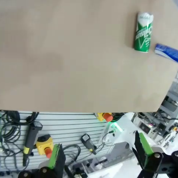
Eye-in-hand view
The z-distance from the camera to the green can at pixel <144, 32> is 406 millimeters.
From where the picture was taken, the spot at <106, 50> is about 422 millimeters away.
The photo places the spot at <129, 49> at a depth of 486 millimeters.
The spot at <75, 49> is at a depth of 355 millimeters.
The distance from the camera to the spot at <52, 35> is 299 millimeters.
